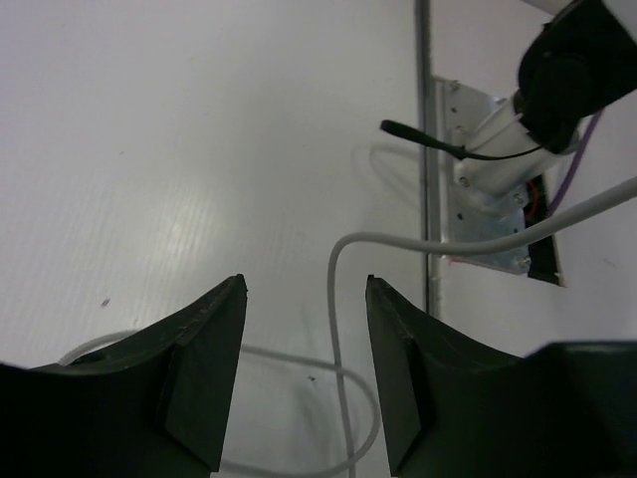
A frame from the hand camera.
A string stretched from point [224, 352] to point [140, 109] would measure 23.7 centimetres.
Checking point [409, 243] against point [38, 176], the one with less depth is point [38, 176].
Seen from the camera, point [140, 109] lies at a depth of 28.9 centimetres.
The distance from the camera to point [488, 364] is 6.7 centimetres.
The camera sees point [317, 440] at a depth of 24.2 centimetres.
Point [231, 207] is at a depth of 28.2 centimetres.
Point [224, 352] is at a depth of 12.2 centimetres.
